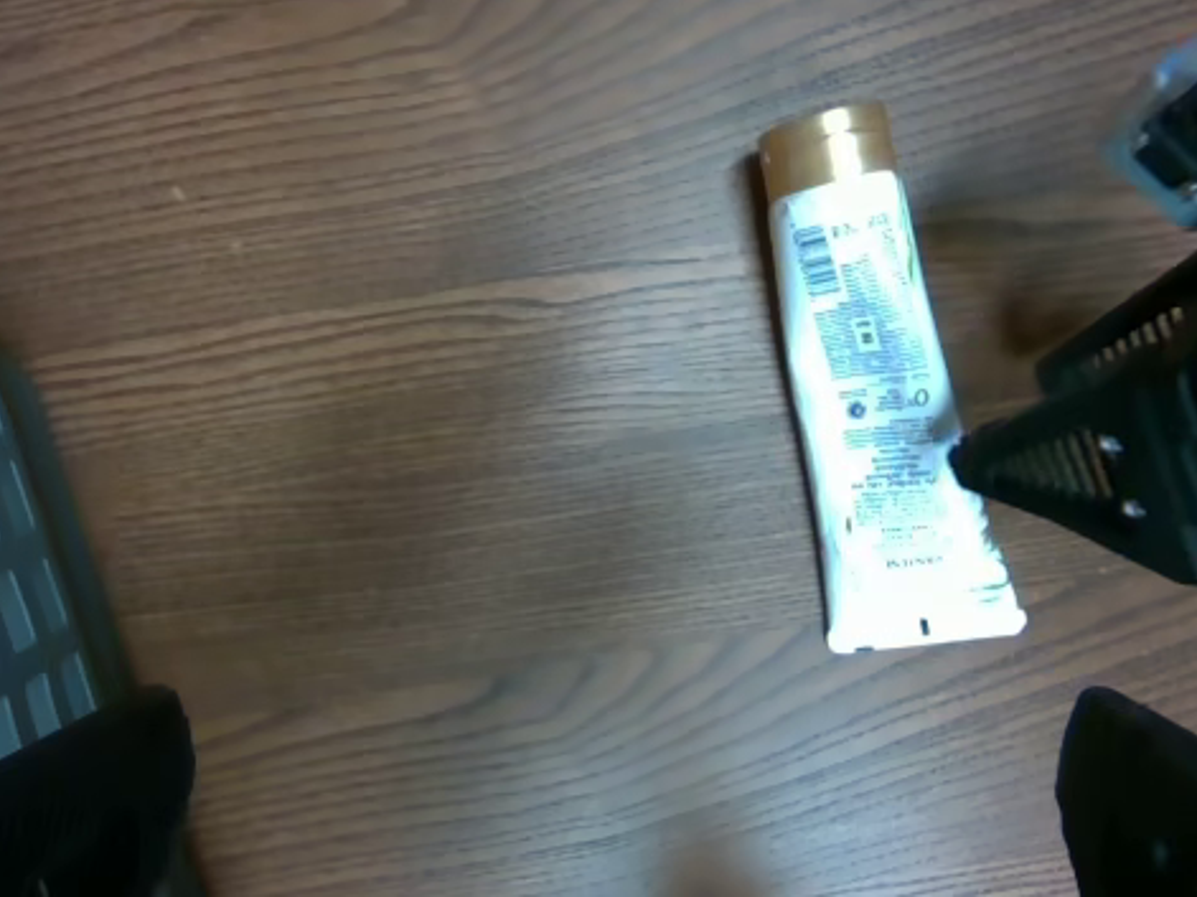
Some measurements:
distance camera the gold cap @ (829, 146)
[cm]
approximately 29cm
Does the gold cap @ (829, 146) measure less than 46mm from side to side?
yes
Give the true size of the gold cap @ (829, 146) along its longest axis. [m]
approximately 0.05m
